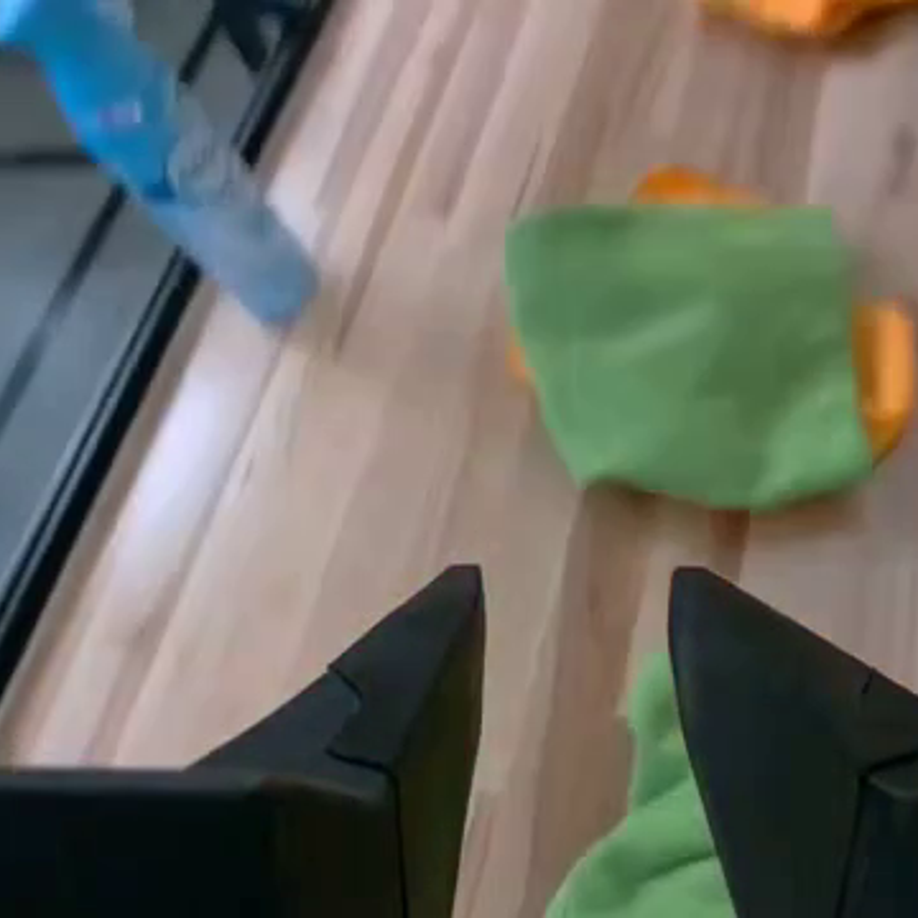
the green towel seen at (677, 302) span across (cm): 16.1
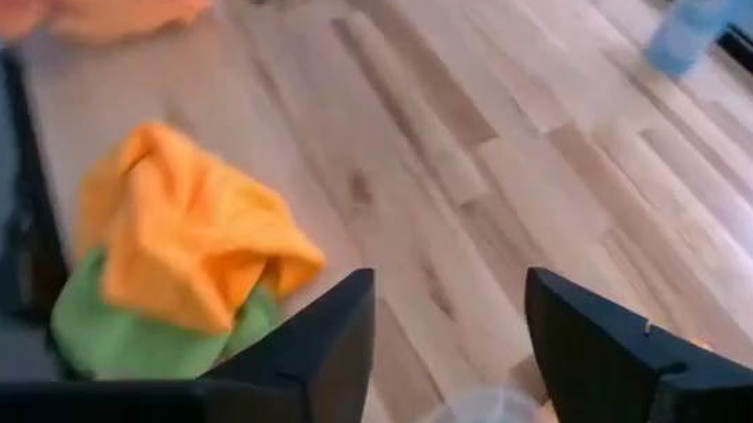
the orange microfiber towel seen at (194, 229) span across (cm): 16.2
